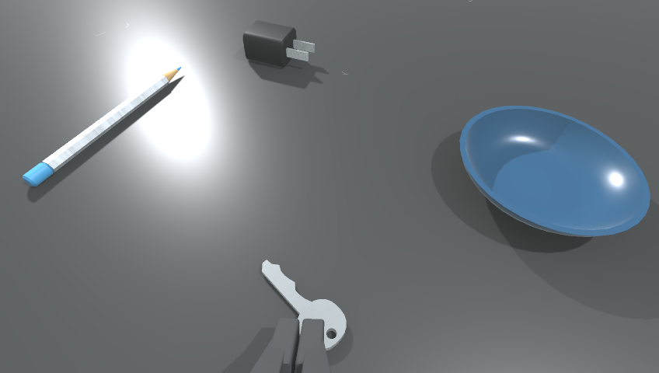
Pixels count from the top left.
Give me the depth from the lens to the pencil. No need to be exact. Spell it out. twenty centimetres
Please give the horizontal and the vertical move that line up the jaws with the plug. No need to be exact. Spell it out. three centimetres to the left / fourteen centimetres up
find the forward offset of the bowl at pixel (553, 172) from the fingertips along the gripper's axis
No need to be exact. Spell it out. seven centimetres
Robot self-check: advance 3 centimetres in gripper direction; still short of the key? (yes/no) no
